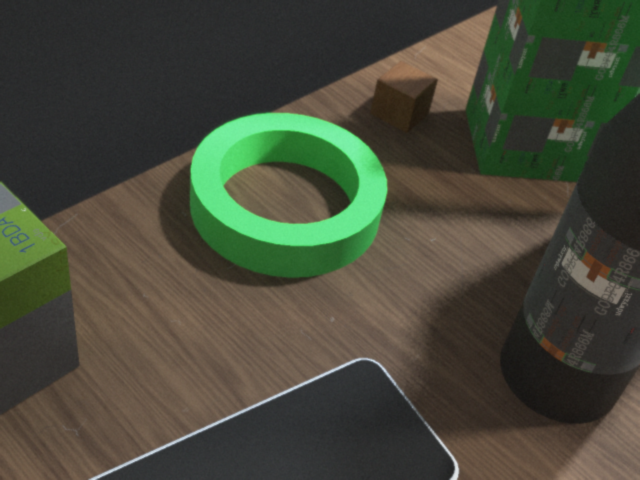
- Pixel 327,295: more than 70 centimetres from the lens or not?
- nope
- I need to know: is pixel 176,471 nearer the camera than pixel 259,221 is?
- yep
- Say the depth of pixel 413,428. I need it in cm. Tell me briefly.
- 39.4 centimetres, roughly.
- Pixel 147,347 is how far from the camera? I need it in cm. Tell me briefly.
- Somewhere near 41.6 centimetres.
